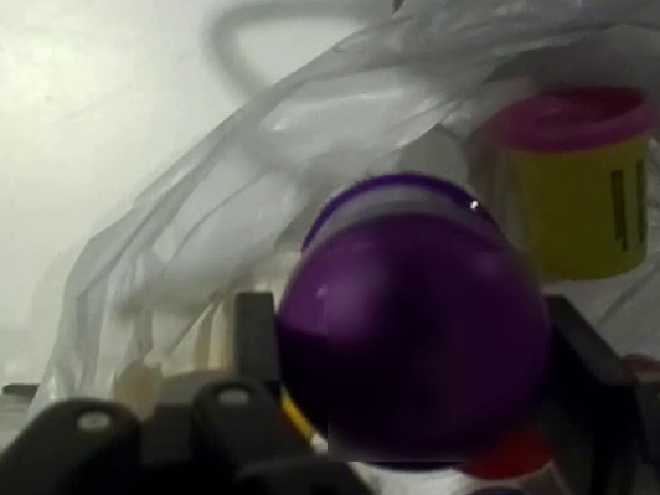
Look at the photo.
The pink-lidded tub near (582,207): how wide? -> ~4 cm
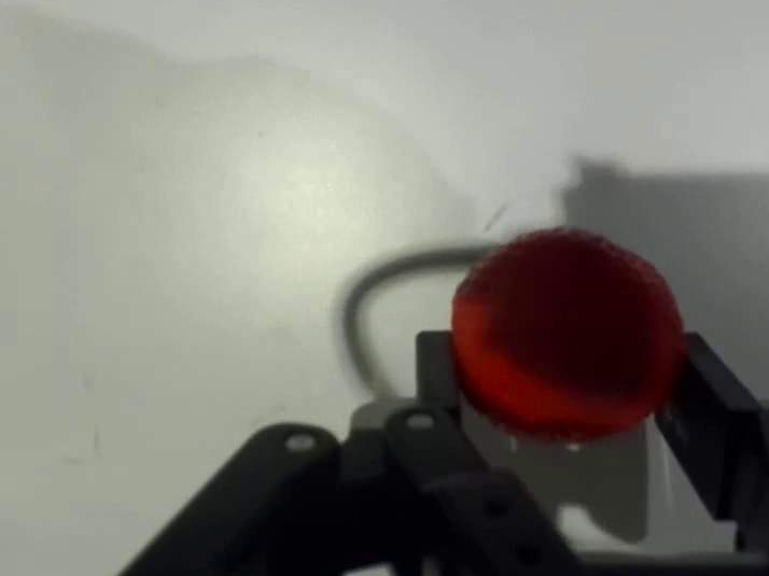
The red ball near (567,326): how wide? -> ~4 cm
